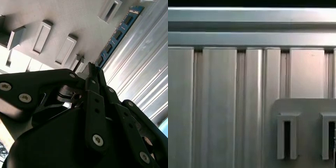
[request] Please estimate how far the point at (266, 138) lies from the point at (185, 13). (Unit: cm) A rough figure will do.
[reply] 13 centimeters
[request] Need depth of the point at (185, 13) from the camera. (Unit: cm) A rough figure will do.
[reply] 30 centimeters
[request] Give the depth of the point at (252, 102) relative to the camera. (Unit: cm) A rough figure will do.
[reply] 28 centimeters
